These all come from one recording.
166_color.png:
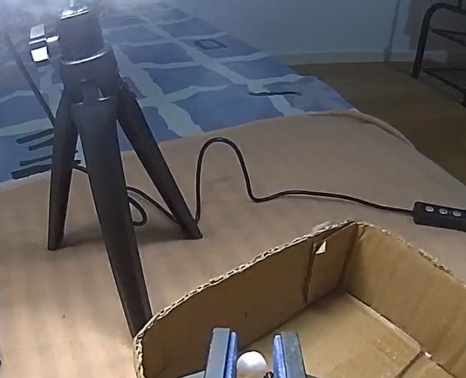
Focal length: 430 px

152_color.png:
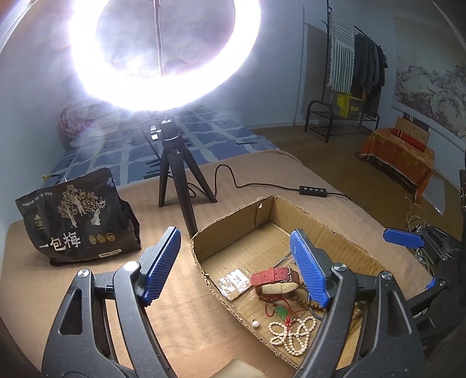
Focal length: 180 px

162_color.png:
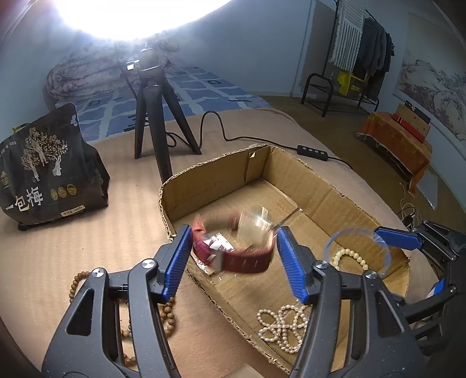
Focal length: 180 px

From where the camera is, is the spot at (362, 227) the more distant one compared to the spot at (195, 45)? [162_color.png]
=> No.
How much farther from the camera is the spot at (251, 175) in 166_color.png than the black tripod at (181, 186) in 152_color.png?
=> 6.3in.
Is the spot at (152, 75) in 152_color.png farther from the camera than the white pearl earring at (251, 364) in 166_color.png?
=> Yes.
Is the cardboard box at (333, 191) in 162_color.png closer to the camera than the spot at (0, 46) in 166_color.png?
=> Yes.
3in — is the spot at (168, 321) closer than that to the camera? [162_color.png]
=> No.
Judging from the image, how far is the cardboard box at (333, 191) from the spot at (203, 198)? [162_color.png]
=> 6.4in.
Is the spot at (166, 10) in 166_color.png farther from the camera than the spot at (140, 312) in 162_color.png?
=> Yes.
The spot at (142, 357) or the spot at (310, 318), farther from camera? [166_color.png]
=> The spot at (310, 318).
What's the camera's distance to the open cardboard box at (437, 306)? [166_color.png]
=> 9.3in.
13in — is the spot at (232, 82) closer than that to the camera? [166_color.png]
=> No.
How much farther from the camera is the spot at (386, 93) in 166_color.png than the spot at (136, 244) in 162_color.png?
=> 57.6in.
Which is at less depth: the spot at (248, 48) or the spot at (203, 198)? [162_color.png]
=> The spot at (203, 198).
